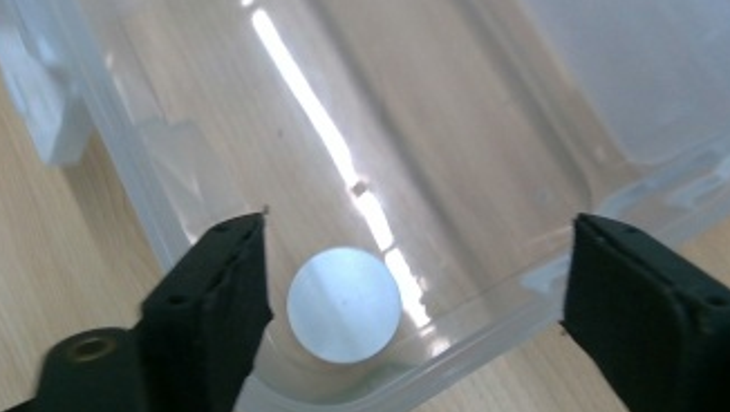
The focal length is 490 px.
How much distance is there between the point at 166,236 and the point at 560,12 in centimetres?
24.6

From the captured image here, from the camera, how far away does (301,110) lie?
0.24 meters

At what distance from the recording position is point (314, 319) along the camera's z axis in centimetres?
22.0

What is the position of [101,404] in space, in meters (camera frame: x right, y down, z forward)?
(-0.030, 0.023, 0.056)

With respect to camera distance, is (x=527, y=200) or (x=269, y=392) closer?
(x=269, y=392)

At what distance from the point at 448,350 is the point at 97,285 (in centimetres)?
16.0

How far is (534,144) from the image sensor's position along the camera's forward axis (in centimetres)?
25.0

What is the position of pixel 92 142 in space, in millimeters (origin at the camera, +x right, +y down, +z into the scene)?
(-130, -30, 234)

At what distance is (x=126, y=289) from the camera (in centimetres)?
21.8

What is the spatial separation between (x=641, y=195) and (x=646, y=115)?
163 millimetres

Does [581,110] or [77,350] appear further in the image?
[581,110]

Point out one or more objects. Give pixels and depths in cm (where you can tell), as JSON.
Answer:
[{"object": "small round white plastic disc", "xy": [343, 307], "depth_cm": 22.2}, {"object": "clear plastic box", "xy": [621, 104]}]

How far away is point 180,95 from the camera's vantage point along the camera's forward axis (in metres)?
0.24

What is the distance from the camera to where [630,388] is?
7.7 centimetres

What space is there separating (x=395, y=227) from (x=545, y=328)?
0.280ft

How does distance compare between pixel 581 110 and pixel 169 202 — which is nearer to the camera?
pixel 169 202

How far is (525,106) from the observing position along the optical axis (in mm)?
255

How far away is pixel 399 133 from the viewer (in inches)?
9.69
